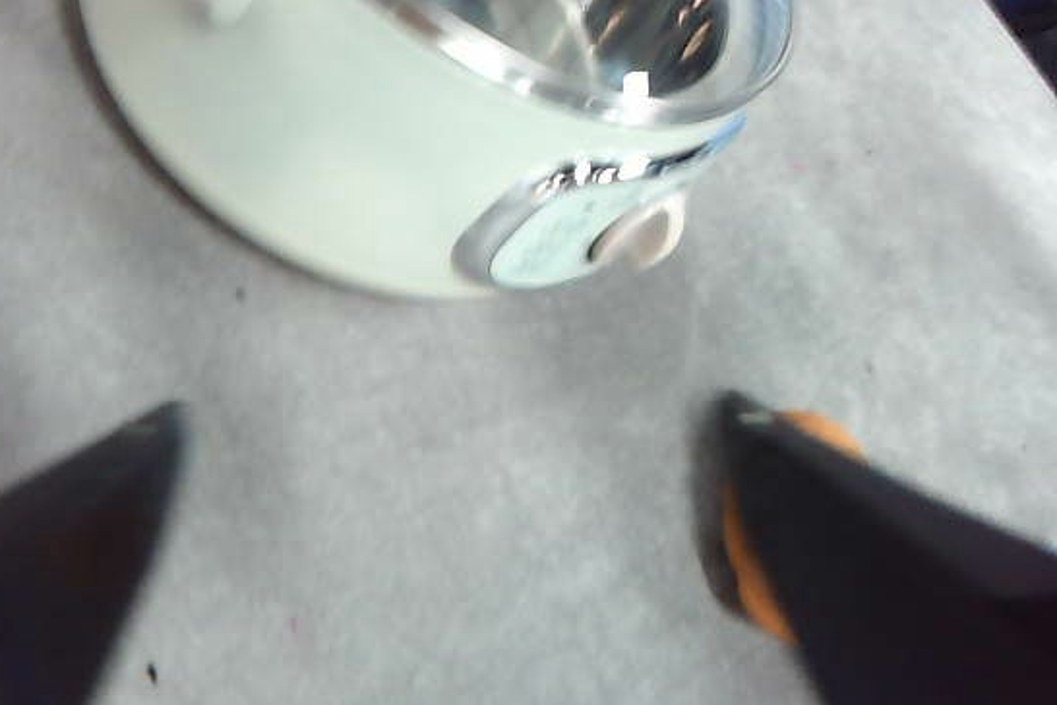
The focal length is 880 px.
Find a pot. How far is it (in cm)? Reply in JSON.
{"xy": [339, 130], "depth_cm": 25.4}
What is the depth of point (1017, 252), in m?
0.63
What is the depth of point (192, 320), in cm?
30.5
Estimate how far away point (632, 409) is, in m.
0.38
